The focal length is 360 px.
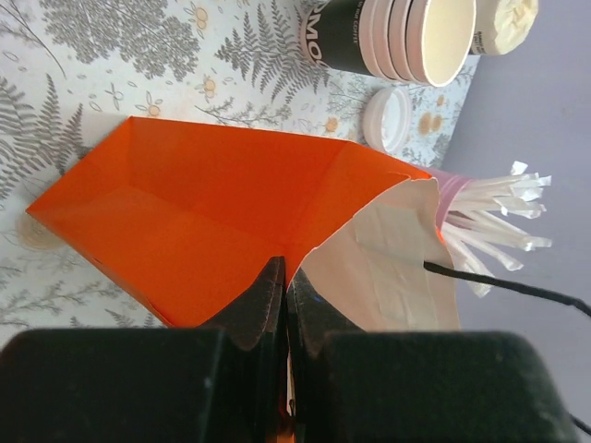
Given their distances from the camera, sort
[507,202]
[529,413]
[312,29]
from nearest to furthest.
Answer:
[529,413]
[312,29]
[507,202]

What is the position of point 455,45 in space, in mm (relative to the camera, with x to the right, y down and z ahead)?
(151, -161, 322)

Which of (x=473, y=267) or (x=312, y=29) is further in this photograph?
(x=473, y=267)

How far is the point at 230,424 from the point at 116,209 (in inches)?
8.85

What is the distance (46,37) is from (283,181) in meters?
0.223

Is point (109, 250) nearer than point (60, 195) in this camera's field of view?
Yes

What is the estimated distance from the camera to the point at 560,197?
605 millimetres

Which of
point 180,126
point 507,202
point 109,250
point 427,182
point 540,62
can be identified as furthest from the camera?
point 540,62

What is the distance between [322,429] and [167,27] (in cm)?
34.5

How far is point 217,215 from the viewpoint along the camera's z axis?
0.625 ft

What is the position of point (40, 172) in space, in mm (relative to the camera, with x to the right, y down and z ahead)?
(-194, -41, 280)

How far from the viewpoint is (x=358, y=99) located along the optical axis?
49.0cm

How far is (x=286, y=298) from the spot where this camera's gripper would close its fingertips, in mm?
48

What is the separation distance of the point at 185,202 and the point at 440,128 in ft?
1.925

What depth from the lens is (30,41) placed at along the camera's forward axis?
0.251m

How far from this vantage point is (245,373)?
4.5 cm

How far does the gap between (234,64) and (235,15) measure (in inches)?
1.69

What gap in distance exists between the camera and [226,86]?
35.9cm

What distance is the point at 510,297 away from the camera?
648 millimetres

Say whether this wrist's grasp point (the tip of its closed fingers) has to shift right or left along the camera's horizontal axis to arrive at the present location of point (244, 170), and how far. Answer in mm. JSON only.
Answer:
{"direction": "left", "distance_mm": 21}

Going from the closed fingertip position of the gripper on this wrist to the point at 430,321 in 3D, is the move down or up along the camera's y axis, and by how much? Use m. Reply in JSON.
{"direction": "down", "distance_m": 0.032}

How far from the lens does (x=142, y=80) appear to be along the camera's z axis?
30.7cm

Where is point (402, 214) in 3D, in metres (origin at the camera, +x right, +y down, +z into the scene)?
(0.053, -0.005, 0.168)

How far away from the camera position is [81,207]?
0.832ft

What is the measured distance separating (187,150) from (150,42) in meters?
0.147

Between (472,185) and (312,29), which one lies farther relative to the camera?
(472,185)

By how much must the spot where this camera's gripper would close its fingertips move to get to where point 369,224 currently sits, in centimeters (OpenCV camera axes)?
(4.2, -1.8, 3.3)
